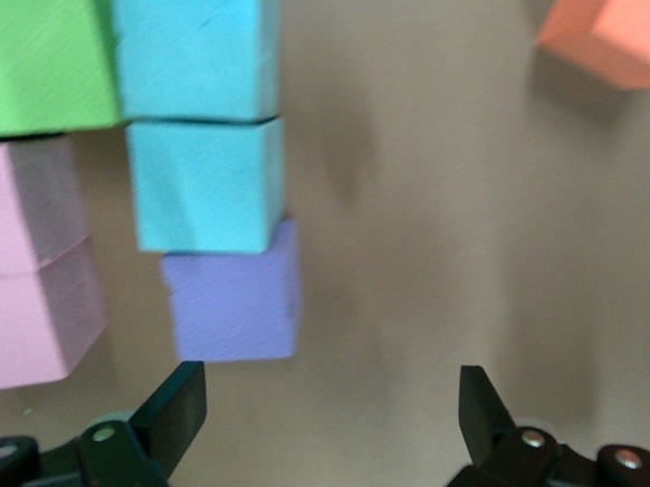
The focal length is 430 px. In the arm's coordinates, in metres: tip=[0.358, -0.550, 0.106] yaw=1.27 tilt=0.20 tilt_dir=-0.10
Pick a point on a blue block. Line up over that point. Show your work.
Blue block: pixel (209, 180)
Where the gripper would land: (336, 271)
Error right in the picture ≈ -0.054 m
Error up in the picture ≈ 0.071 m
Picture right, in the arm's axes = (cos(yaw), sin(yaw)) = (cos(1.27), sin(1.27)) = (0.296, 0.955)
Picture up, in the arm's axes = (-sin(yaw), cos(yaw)) = (-0.955, 0.296)
Move = error right × picture right + error up × picture up = -0.054 × (0.296, 0.955) + 0.071 × (-0.955, 0.296) = (-0.084, -0.031) m
New position = tip + move = (0.358, -0.550) + (-0.084, -0.031) = (0.274, -0.581) m
Distance to move = √((-0.084)² + (-0.031)²) = 0.090 m
Lined up already (within 0.02 m)? 0.090 ≥ 0.02, so no
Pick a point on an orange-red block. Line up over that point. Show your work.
Orange-red block: pixel (631, 15)
Where the gripper would land: (336, 271)
Error right in the picture ≈ 0.131 m
Error up in the picture ≈ 0.137 m
Picture right, in the arm's axes = (cos(yaw), sin(yaw)) = (cos(1.27), sin(1.27)) = (0.296, 0.955)
Picture up, in the arm's axes = (-sin(yaw), cos(yaw)) = (-0.955, 0.296)
Move = error right × picture right + error up × picture up = 0.131 × (0.296, 0.955) + 0.137 × (-0.955, 0.296) = (-0.092, 0.166) m
New position = tip + move = (0.358, -0.550) + (-0.092, 0.166) = (0.266, -0.384) m
Distance to move = √((-0.092)² + 0.166²) = 0.190 m
Lined up already (within 0.02 m)? 0.190 ≥ 0.02, so no
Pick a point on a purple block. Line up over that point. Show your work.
Purple block: pixel (237, 303)
Where the gripper would land: (336, 271)
Error right in the picture ≈ -0.049 m
Error up in the picture ≈ 0.008 m (as if seen from straight overhead; perspective puts the point's pixel below the landing spot)
Picture right, in the arm's axes = (cos(yaw), sin(yaw)) = (cos(1.27), sin(1.27)) = (0.296, 0.955)
Picture up, in the arm's axes = (-sin(yaw), cos(yaw)) = (-0.955, 0.296)
Move = error right × picture right + error up × picture up = -0.049 × (0.296, 0.955) + 0.008 × (-0.955, 0.296) = (-0.022, -0.044) m
New position = tip + move = (0.358, -0.550) + (-0.022, -0.044) = (0.336, -0.594) m
Distance to move = √((-0.022)² + (-0.044)²) = 0.049 m
Lined up already (within 0.02 m)? 0.049 ≥ 0.02, so no
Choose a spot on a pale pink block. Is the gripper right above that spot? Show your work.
Pale pink block: pixel (53, 316)
Where the gripper would land: (336, 271)
Error right in the picture ≈ -0.142 m
Error up in the picture ≈ 0.004 m
Picture right, in the arm's axes = (cos(yaw), sin(yaw)) = (cos(1.27), sin(1.27)) = (0.296, 0.955)
Picture up, in the arm's axes = (-sin(yaw), cos(yaw)) = (-0.955, 0.296)
Move = error right × picture right + error up × picture up = -0.142 × (0.296, 0.955) + 0.004 × (-0.955, 0.296) = (-0.046, -0.134) m
New position = tip + move = (0.358, -0.550) + (-0.046, -0.134) = (0.312, -0.684) m
Distance to move = √((-0.046)² + (-0.134)²) = 0.142 m
Lined up (within 0.02 m)? 0.142 ≥ 0.02, so no
